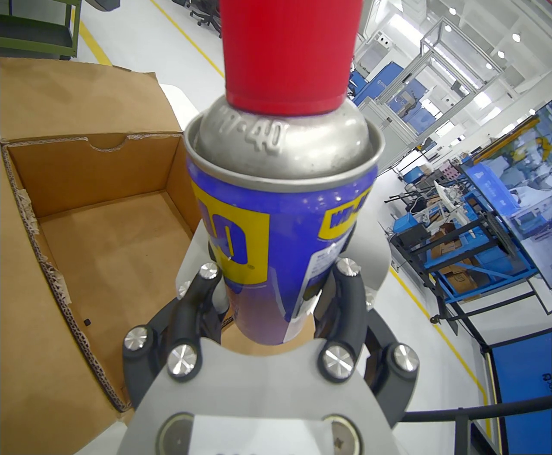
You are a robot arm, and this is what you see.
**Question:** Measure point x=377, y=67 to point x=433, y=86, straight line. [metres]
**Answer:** 2.55 m

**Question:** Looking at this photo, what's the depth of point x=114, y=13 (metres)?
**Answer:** 2.03 m

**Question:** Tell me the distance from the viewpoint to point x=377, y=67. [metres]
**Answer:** 4.49 m

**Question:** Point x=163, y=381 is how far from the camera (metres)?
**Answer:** 0.05 m

